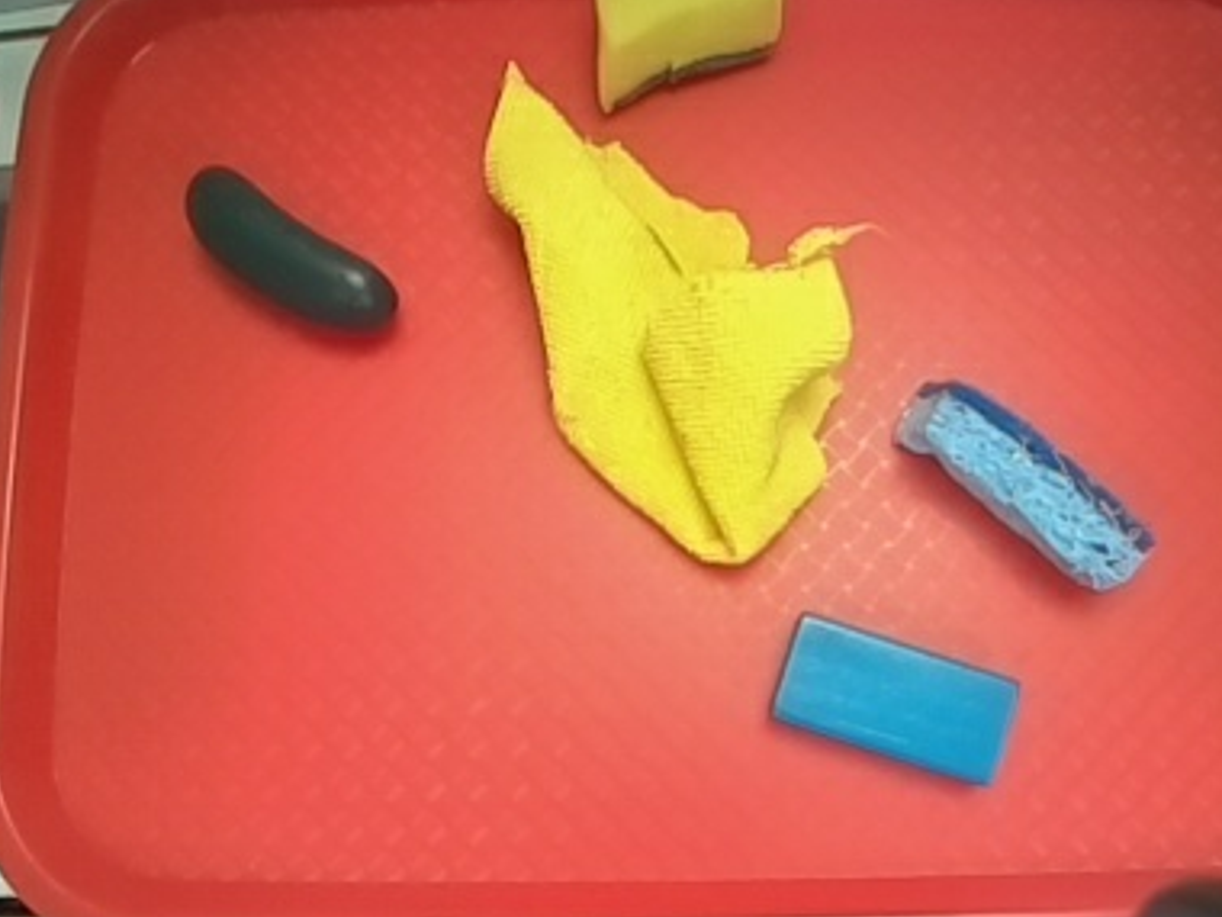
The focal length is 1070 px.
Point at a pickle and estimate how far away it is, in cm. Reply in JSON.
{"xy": [287, 252], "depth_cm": 28.0}
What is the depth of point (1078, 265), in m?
0.296
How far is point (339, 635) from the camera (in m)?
0.283
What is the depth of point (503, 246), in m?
0.296
